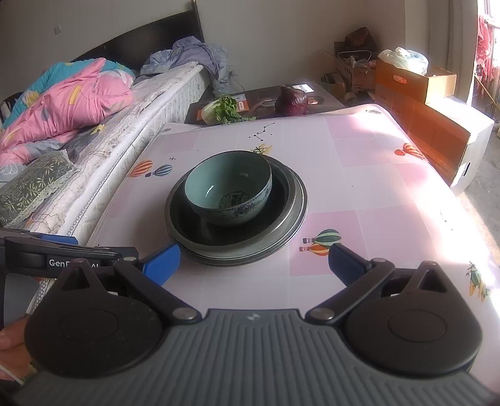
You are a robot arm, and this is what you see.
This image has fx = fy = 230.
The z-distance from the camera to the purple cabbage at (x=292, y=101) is 0.617 m.
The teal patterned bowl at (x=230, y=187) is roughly 0.110 m across.
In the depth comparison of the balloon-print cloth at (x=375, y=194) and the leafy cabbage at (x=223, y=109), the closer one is the balloon-print cloth.
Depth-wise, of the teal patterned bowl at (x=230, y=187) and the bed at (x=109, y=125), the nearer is the teal patterned bowl.
